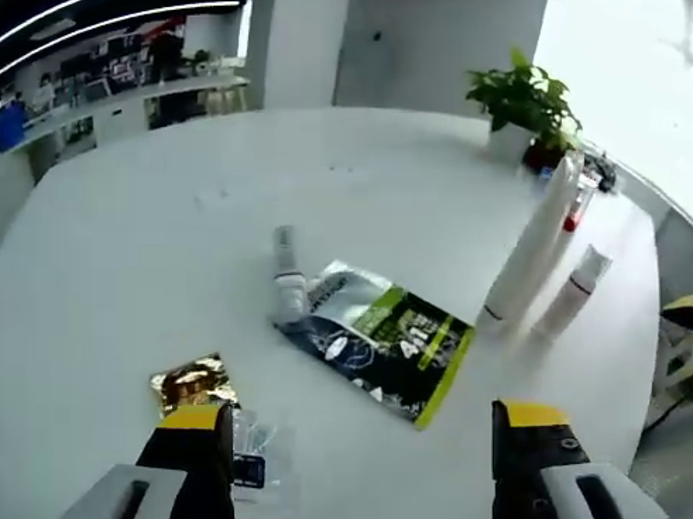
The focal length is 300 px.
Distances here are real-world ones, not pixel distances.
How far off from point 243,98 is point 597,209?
9.733 ft

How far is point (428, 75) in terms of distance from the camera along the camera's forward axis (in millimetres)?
2264

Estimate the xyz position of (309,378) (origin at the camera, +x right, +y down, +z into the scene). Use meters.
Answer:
(-0.028, 0.089, 0.211)

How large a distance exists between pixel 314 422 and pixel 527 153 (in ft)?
3.333

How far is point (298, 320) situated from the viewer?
0.792 ft

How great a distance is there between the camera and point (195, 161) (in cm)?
51.1

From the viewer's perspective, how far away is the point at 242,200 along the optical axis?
40.3cm

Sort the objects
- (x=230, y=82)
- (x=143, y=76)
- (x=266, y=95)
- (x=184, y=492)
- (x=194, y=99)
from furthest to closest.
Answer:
(x=143, y=76) → (x=194, y=99) → (x=266, y=95) → (x=230, y=82) → (x=184, y=492)

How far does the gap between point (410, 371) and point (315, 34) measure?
281.0 cm

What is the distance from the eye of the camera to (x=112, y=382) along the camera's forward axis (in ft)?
0.562

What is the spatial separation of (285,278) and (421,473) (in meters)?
0.188

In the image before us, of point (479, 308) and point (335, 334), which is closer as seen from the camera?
point (335, 334)

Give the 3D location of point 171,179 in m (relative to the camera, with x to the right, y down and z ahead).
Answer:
(-0.305, -0.143, 0.444)

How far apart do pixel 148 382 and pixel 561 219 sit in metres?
0.335

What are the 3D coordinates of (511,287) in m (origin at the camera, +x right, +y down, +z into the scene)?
(0.134, 0.021, 0.216)

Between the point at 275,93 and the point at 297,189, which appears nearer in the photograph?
the point at 297,189

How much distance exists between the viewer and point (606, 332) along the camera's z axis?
0.916ft

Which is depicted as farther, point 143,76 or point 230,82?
point 143,76

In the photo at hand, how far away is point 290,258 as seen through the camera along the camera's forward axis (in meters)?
0.272

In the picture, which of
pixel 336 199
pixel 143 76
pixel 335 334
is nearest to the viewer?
pixel 335 334

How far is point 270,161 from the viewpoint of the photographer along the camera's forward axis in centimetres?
52.6

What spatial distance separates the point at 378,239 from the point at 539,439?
0.310m

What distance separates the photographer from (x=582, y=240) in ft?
1.565
